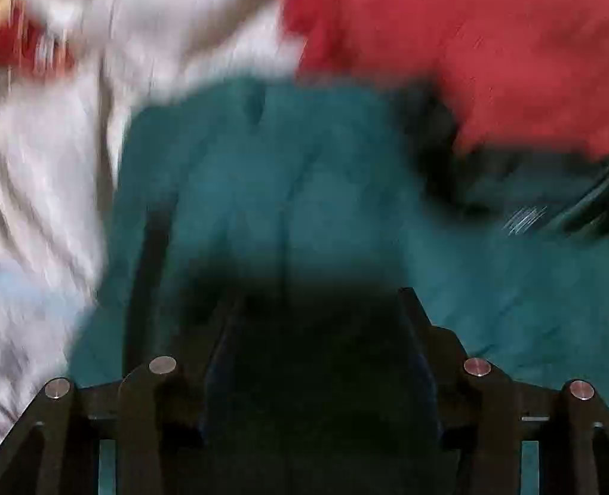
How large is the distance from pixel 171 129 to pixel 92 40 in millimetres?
138

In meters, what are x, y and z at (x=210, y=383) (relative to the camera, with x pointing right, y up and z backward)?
(-0.021, -0.031, -0.078)

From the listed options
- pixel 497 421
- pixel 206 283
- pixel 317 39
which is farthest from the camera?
pixel 317 39

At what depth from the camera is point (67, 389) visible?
6.9cm

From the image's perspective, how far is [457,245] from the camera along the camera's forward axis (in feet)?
0.588

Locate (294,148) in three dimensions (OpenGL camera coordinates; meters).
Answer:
(-0.005, 0.050, -0.183)

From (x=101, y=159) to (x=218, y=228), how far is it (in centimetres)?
10.1

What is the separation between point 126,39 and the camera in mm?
209

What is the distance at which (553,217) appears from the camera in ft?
0.645

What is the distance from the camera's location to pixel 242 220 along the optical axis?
0.166 metres

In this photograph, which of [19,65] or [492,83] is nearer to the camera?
[492,83]

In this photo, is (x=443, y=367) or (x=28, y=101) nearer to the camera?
(x=443, y=367)

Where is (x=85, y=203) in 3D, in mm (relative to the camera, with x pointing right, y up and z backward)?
(-118, 21, -173)

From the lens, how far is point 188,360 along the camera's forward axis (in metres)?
0.083

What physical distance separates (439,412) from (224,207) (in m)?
0.128

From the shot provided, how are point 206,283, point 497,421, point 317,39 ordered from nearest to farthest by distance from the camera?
point 497,421, point 206,283, point 317,39

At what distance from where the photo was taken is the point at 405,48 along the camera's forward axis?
17.6 centimetres

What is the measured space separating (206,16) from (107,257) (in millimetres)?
172

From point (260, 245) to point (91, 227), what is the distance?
95 mm

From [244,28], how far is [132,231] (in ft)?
0.571

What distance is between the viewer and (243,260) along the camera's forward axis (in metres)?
0.161

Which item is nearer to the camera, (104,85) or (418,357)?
(418,357)

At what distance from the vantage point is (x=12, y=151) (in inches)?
5.98
